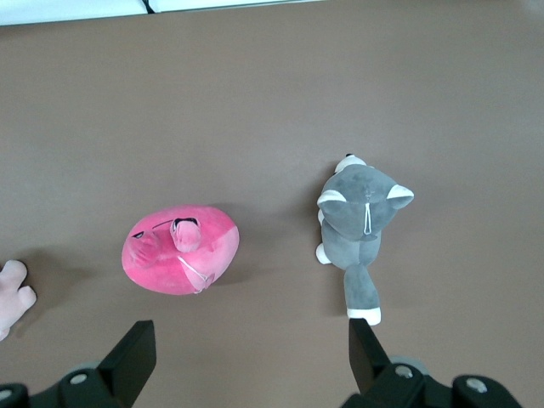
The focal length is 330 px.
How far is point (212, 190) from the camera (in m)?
0.618
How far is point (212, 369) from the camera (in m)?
0.636
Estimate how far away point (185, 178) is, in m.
0.616
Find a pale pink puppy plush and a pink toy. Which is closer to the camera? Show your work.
Pale pink puppy plush: at (15, 301), depth ≈ 58.3 cm
Pink toy: at (182, 246), depth ≈ 43.9 cm
Depths: 43.9 < 58.3
Closer to the camera: pink toy
